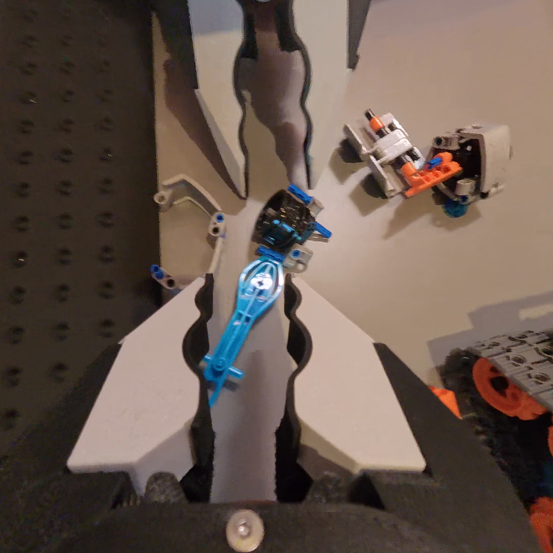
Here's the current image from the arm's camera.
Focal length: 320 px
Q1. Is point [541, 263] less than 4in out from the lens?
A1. no

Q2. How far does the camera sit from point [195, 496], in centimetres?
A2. Estimated at 16.0cm.

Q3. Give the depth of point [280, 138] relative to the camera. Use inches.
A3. Close to 9.5in.

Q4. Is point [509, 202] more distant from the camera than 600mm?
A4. no

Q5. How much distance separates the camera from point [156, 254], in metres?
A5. Depth: 0.194m.

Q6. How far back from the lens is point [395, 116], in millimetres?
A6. That's 260mm.

